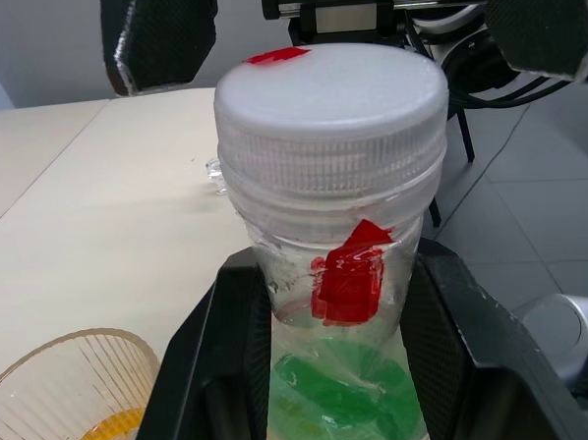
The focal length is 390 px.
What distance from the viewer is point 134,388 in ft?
0.556

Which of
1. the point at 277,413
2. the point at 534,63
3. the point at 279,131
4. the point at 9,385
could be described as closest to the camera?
the point at 279,131

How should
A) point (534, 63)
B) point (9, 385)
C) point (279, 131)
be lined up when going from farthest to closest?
point (9, 385) → point (534, 63) → point (279, 131)

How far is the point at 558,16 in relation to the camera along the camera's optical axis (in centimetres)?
6.7

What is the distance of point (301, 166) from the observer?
2.12 inches

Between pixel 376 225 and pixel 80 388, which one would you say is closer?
pixel 376 225

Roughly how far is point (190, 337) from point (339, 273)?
27 millimetres

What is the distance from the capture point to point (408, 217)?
61mm

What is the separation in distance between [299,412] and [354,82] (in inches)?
3.02

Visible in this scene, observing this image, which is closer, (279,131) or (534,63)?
(279,131)

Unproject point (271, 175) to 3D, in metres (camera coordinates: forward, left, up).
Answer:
(0.056, 0.003, 0.006)

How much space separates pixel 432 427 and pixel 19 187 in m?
0.496

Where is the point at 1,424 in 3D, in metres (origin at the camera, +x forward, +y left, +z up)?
(0.140, 0.106, -0.074)

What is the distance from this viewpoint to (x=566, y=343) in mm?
319

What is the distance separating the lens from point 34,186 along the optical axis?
0.428m

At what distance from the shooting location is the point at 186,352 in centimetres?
6.2

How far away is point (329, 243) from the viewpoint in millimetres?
61

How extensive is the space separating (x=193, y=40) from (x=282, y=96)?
0.120 ft

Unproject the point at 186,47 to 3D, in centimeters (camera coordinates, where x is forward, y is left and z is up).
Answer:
(8.0, 2.3, 3.6)

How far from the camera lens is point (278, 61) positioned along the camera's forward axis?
0.230ft

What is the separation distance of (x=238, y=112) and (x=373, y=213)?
2.5 cm

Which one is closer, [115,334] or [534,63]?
[534,63]
